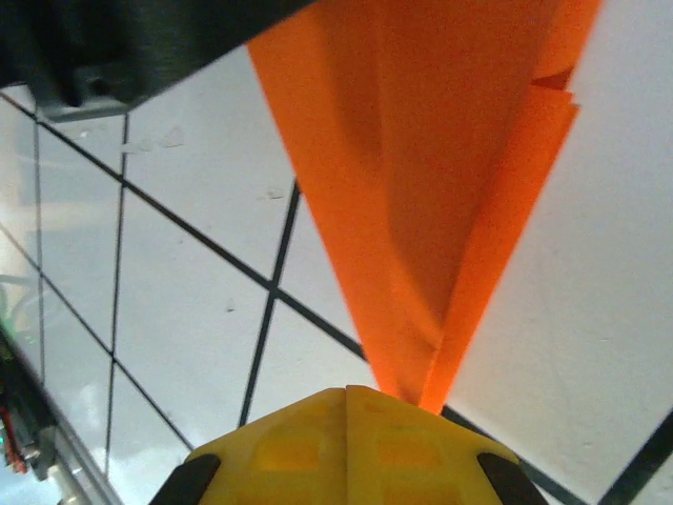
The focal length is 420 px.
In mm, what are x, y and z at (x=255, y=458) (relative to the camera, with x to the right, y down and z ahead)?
(-13, 32, 66)

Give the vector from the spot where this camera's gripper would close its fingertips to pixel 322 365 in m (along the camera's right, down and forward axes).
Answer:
(-0.006, -0.001, 0.035)

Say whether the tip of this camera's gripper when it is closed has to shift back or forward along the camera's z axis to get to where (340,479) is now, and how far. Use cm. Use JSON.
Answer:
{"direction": "back", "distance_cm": 3.6}

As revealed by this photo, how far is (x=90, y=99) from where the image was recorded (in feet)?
0.236

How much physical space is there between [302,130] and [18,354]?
1.193 feet

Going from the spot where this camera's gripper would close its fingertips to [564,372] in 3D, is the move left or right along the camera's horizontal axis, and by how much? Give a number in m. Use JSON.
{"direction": "right", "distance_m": 0.045}

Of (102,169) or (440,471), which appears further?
(102,169)

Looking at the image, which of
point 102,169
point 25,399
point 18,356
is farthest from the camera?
point 18,356

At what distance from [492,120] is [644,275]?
39 mm

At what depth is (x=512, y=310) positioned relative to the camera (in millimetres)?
89

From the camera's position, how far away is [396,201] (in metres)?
0.096

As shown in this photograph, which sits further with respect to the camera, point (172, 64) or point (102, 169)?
point (102, 169)

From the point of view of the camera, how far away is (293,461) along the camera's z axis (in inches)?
2.80

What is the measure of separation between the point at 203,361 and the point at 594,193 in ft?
0.485

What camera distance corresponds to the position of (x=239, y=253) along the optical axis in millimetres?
142

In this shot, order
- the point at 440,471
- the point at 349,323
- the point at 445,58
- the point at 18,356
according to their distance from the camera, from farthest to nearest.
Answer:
the point at 18,356 → the point at 349,323 → the point at 445,58 → the point at 440,471

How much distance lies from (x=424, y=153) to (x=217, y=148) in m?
0.080

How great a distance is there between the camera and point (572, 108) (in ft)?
0.247

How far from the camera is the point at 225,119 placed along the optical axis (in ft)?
0.443

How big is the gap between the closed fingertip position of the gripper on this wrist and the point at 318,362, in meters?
0.036

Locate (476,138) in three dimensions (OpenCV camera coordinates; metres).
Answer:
(0.028, -0.024, 0.082)

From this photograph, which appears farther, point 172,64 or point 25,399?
point 25,399

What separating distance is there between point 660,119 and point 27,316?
0.378 m

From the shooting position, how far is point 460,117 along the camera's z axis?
8.3 centimetres

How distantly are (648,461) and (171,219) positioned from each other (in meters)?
0.161

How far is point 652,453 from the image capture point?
0.256 ft

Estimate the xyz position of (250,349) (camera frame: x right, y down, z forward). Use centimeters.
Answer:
(-3.0, 3.3, 14.8)
